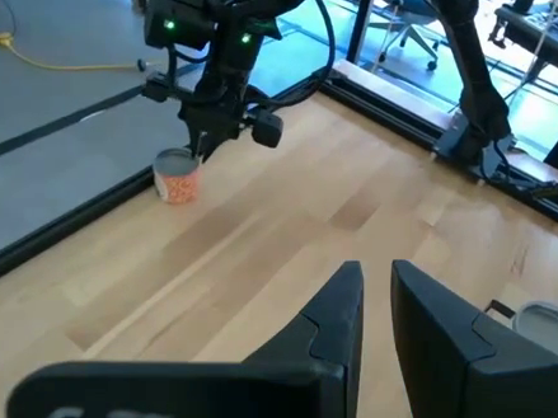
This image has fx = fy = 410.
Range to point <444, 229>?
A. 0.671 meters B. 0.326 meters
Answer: A
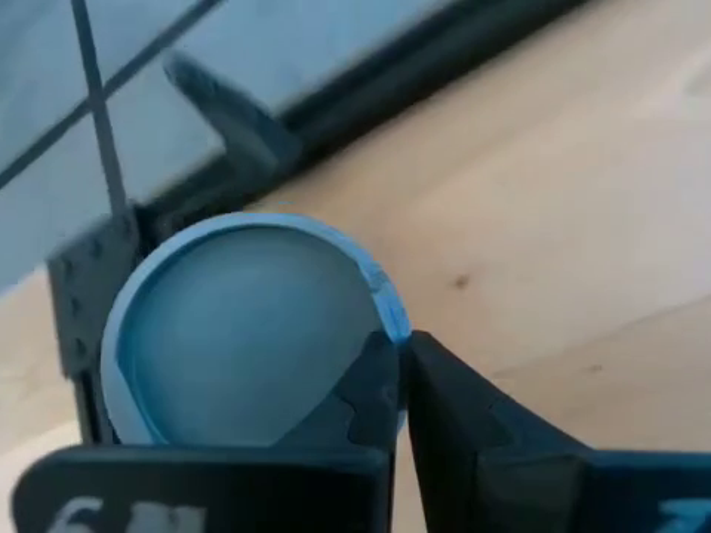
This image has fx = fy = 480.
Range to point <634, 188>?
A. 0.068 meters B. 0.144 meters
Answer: B
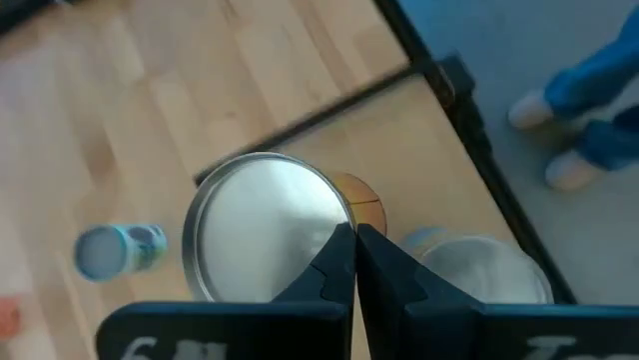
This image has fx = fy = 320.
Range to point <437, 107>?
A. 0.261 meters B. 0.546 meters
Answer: A
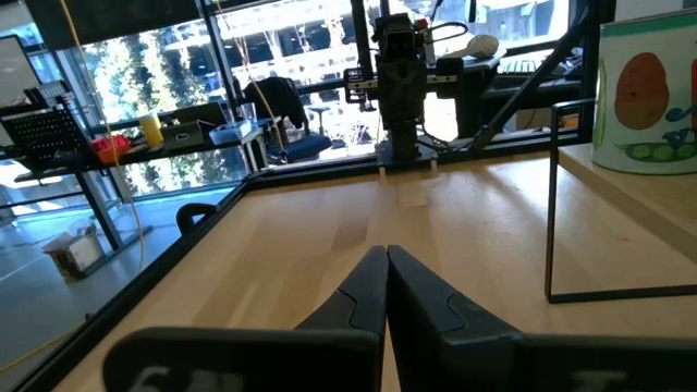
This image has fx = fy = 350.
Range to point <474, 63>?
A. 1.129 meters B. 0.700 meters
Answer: A
